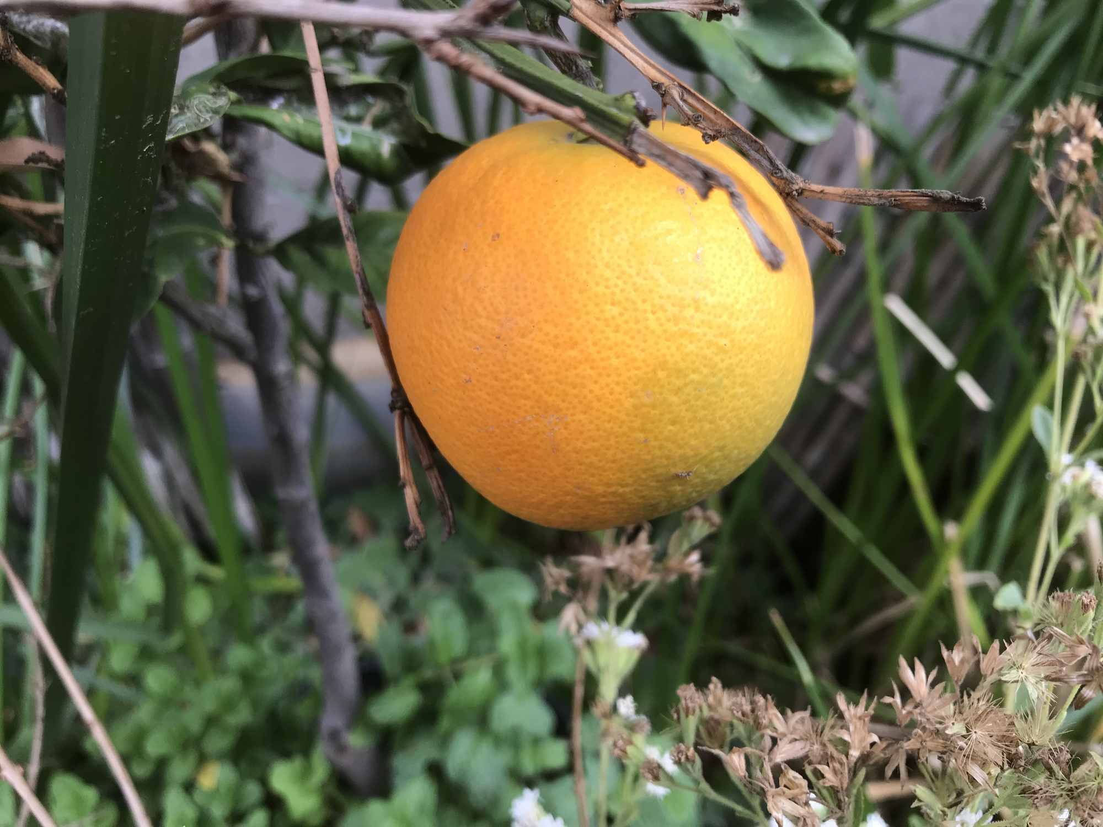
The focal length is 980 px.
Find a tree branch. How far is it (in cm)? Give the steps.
Position in the image: (293, 462)
Edge pixels: (216, 37), (365, 793)
Size in the image = sqrt((365 - 216)**2 + (793 - 37)**2) = 771 px
Actual size ~ 23.5 cm
Depth = focal length * actual size / size in the image = 980 * 23.5 / 771 = 29.9 cm
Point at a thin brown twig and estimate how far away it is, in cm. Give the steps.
Position in the image: (375, 316)
Edge pixels: (313, 25), (423, 537)
Size in the image = sqrt((423 - 313)**2 + (537 - 25)**2) = 524 px
Actual size ~ 9.8 cm
Depth = focal length * actual size / size in the image = 980 * 9.8 / 524 = 18.3 cm
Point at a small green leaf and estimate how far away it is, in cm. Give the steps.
Position in the image: (355, 123)
Edge pixels: (218, 77), (461, 150)
Size in the image = sqrt((461 - 218)**2 + (150 - 77)**2) = 254 px
Actual size ~ 6.0 cm
Depth = focal length * actual size / size in the image = 980 * 6.0 / 254 = 23.1 cm
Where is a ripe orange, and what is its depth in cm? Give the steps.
Position in the image: (595, 326)
Edge pixels: (394, 260), (794, 389)
Size in the image = sqrt((794 - 394)**2 + (389 - 260)**2) = 420 px
Actual size ~ 7.2 cm
Depth = focal length * actual size / size in the image = 980 * 7.2 / 420 = 16.8 cm
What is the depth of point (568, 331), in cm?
16.2
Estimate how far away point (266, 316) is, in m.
0.259
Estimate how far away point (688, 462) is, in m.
0.171
